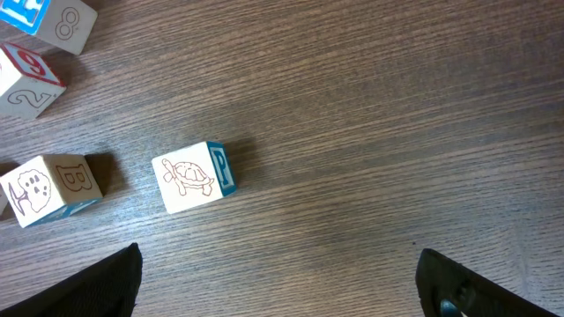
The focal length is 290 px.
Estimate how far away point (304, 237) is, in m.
0.17
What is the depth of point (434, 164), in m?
0.16
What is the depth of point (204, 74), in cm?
17.2
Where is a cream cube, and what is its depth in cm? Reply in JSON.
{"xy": [57, 20], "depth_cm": 15.8}
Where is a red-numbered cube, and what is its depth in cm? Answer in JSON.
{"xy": [32, 86], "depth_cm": 16.2}
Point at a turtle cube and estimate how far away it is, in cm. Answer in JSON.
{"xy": [192, 170], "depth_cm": 14.2}
